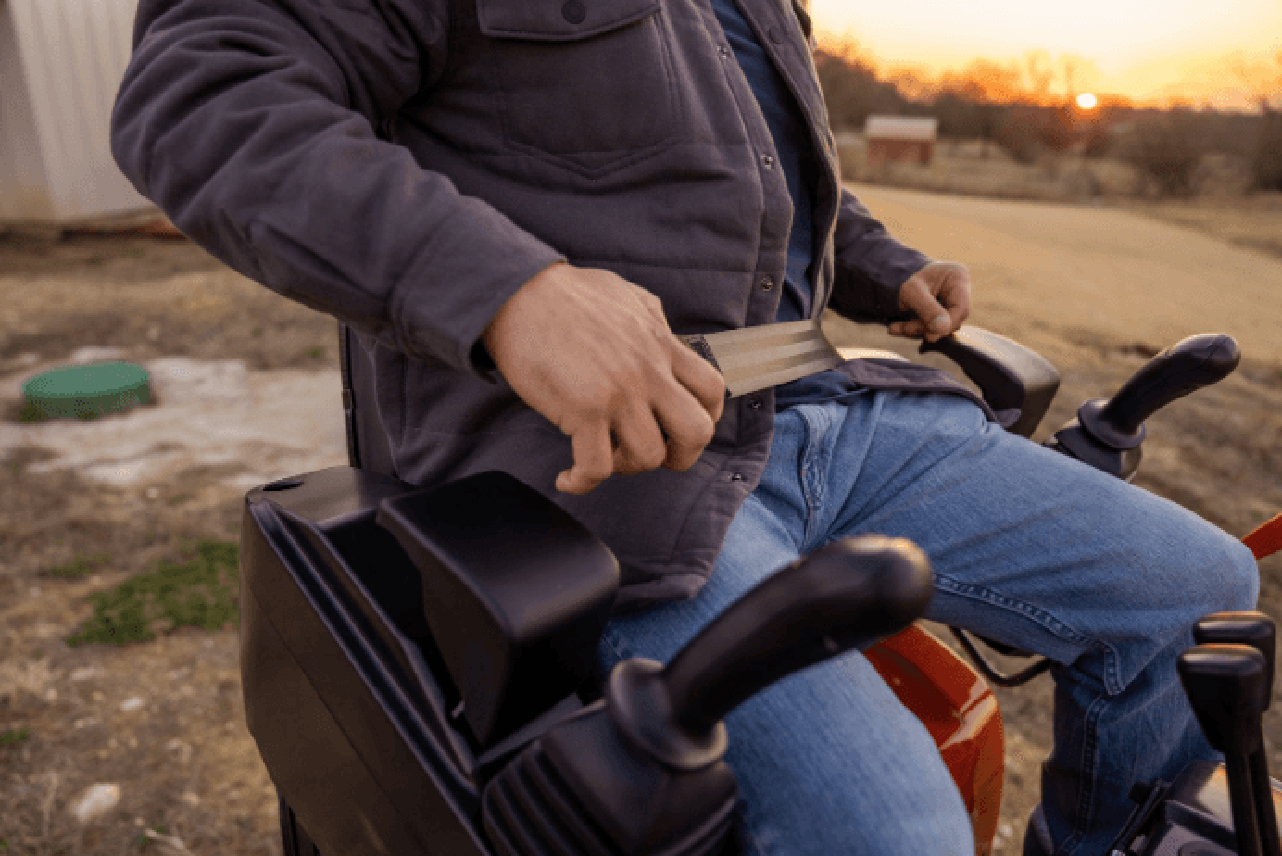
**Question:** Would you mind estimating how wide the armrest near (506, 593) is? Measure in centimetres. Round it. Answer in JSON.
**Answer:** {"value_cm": 10}

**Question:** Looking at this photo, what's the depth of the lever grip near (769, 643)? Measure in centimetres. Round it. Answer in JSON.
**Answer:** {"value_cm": 48}

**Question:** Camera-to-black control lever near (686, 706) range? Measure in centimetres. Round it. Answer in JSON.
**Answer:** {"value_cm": 50}

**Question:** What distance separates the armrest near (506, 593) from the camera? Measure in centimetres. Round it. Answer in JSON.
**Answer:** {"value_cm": 52}

